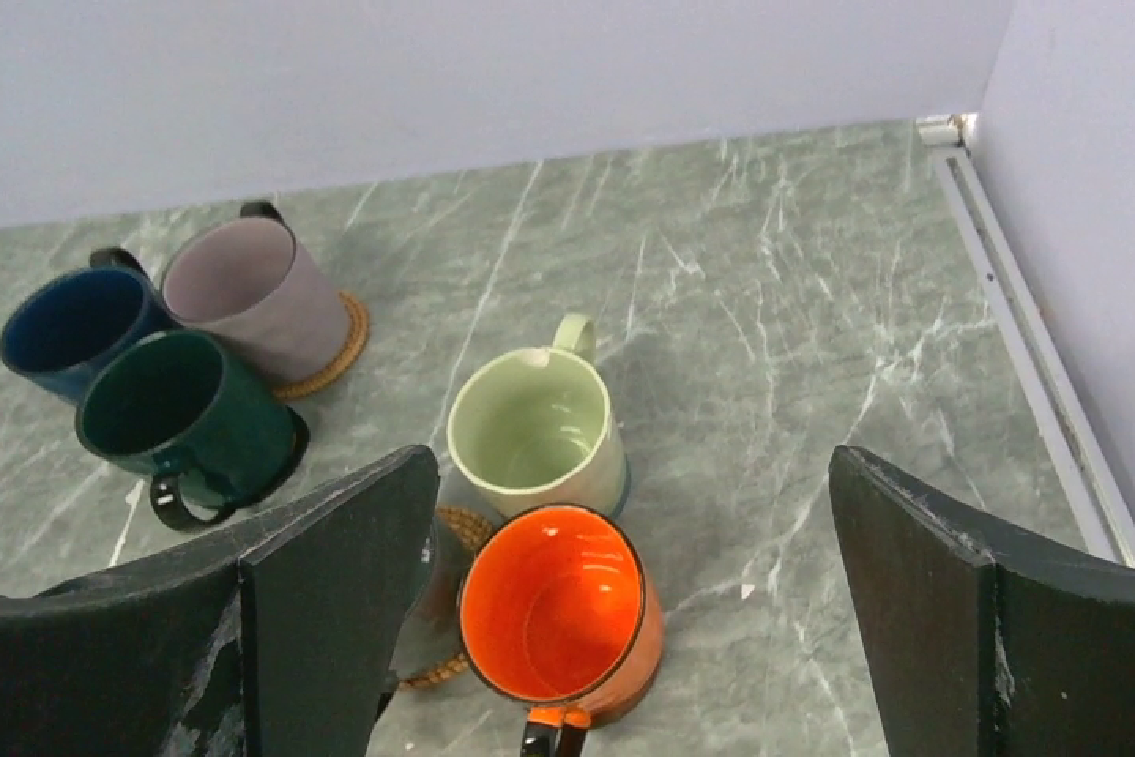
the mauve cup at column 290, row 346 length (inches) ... 4.6
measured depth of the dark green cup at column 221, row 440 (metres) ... 0.406
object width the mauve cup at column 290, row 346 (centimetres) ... 7.4
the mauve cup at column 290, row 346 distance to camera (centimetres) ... 45.8
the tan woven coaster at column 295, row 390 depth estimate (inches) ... 19.3
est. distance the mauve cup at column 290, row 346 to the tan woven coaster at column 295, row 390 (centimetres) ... 4.6
